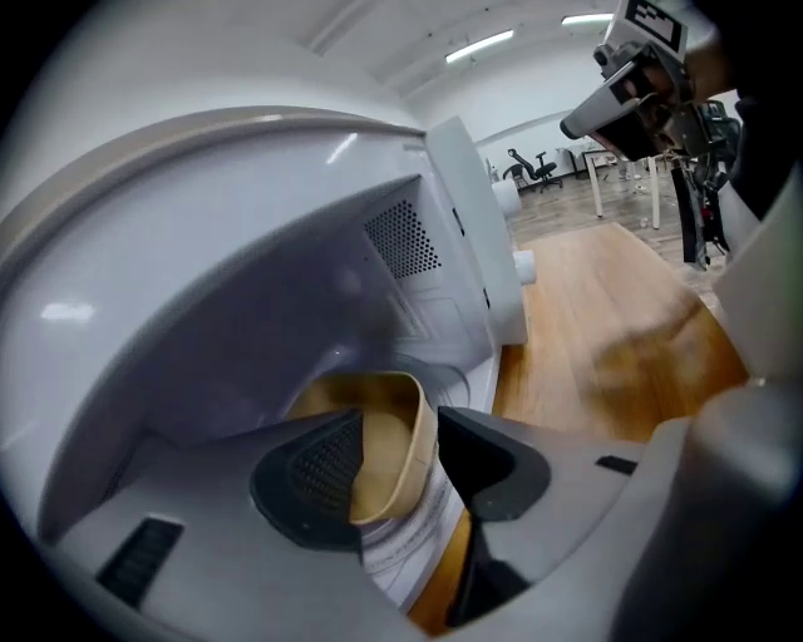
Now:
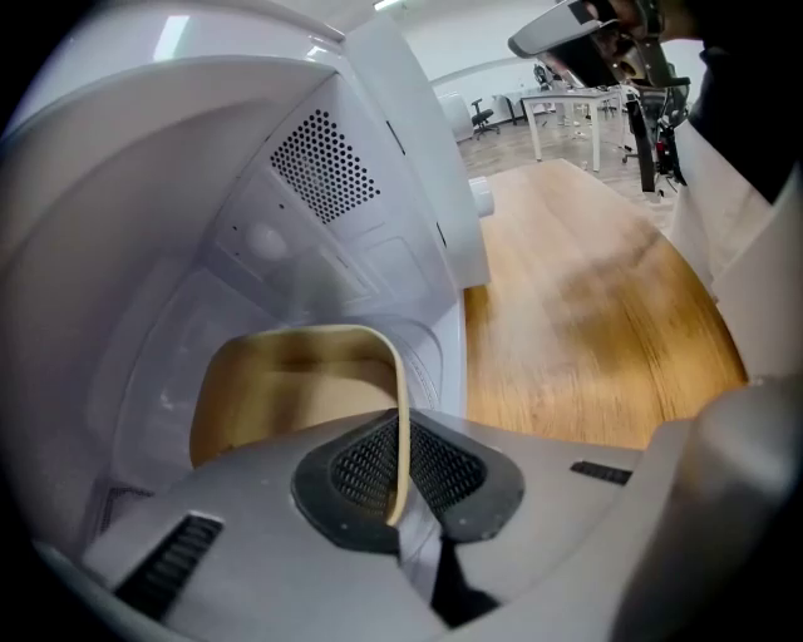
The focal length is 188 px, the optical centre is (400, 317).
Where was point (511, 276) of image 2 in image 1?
[548, 338]
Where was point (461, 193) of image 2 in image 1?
[506, 266]
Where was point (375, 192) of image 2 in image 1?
[437, 264]
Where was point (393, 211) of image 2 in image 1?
[449, 279]
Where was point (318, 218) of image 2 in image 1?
[391, 273]
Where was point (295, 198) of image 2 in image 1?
[377, 256]
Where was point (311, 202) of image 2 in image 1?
[389, 262]
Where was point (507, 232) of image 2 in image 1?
[552, 296]
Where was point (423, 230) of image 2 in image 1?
[470, 295]
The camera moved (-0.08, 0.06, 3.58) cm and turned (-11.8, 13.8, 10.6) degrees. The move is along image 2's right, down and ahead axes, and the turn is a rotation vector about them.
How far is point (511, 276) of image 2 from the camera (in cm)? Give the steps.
Match in image 1: (548, 338)
Lens distortion: too large to triangulate
Estimated depth ≈ 20.5 cm
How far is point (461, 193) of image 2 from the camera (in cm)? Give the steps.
Match in image 1: (506, 266)
Lens distortion: too large to triangulate
Estimated depth ≈ 12.7 cm
